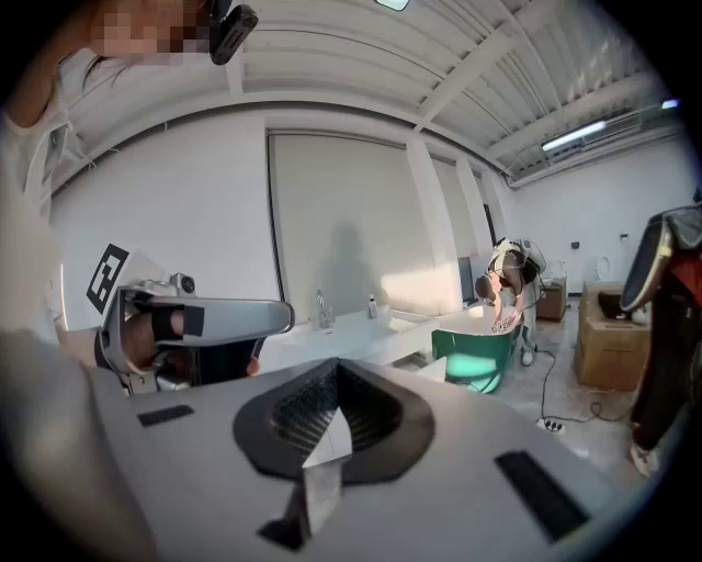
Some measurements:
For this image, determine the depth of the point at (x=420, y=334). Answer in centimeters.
About 70.5 cm
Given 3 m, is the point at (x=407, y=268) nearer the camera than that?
Yes
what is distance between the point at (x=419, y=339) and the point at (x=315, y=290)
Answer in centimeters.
About 75.5 cm
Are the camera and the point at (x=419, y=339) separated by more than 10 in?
Yes
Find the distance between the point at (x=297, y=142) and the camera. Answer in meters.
About 1.188 m
